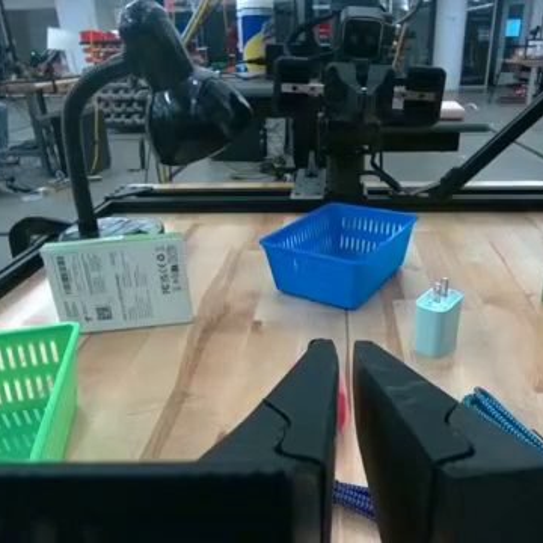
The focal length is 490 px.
pale blue plug position in the image: [438, 320]
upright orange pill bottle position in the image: No upright orange pill bottle in this image.
